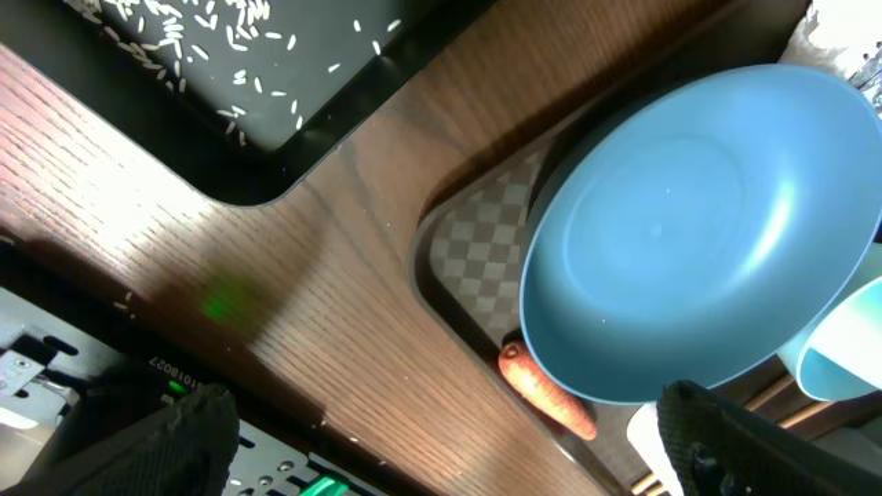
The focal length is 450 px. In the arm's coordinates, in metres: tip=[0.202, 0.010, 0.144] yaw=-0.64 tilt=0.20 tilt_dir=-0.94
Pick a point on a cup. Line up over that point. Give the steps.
Cup: at (831, 356)
Going straight down, the gripper lands at: (384, 165)
Offset right in the picture: about 0.289 m
Offset up in the picture: about -0.130 m
Picture right, in the arm's axes = (cos(yaw), sin(yaw)) = (cos(-0.64), sin(-0.64)) = (0.802, -0.597)
Picture up, in the arm's axes = (-sin(yaw), cos(yaw)) = (0.597, 0.802)
Move = offset right * picture right + offset up * picture up = 0.289 * (0.802, -0.597) + (-0.130) * (0.597, 0.802) = (0.154, -0.277) m
Goal = tip + move = (0.202, 0.010) + (0.154, -0.277) = (0.356, -0.267) m
Distance to move = sqrt(0.154^2 + (-0.277)^2) = 0.317 m
Lined up already (within 0.02 m)? 0.317 >= 0.02, so no
